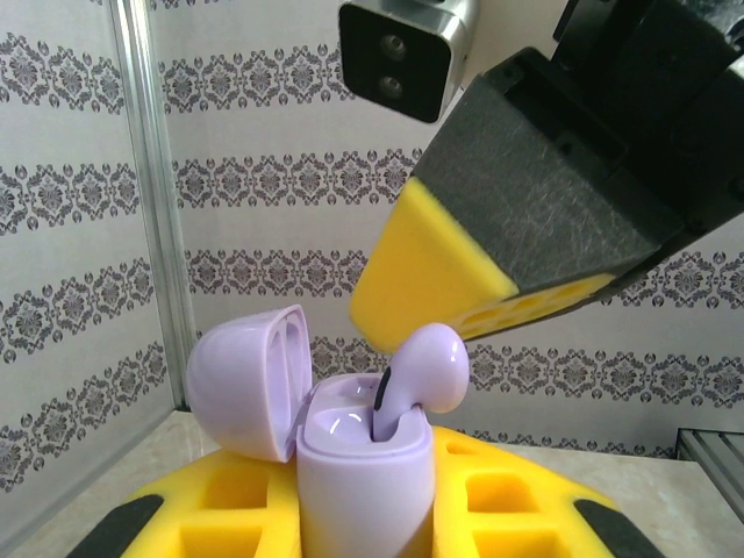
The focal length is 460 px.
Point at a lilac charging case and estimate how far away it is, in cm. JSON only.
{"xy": [365, 491], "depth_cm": 6.6}
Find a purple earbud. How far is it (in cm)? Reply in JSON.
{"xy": [427, 374], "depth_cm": 7.7}
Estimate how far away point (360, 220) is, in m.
0.626
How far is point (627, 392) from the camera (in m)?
0.600
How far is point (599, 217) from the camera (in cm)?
9.9
